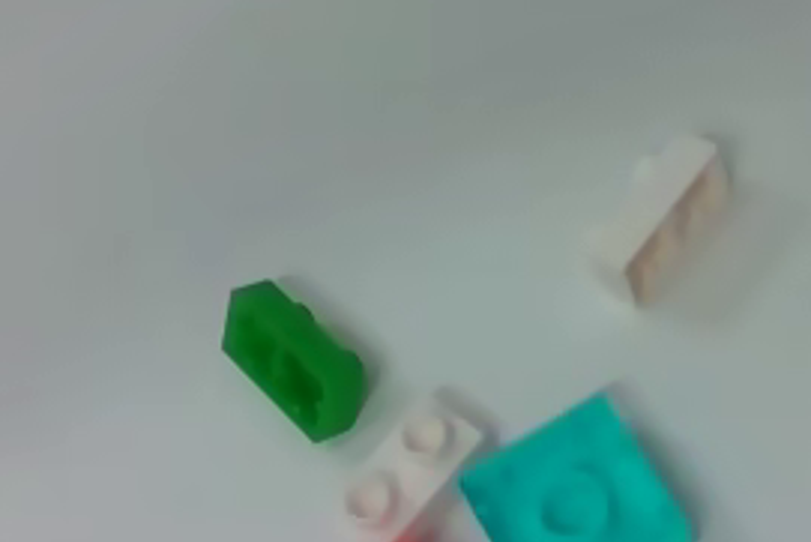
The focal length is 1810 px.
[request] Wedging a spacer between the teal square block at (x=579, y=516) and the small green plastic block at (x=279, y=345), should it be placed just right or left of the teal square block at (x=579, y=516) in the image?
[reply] left
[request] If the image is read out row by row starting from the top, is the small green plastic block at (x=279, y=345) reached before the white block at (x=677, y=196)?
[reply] no
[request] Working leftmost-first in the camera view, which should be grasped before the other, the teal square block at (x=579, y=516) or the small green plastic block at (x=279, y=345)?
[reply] the small green plastic block
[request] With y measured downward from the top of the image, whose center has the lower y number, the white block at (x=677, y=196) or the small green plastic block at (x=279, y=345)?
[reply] the white block
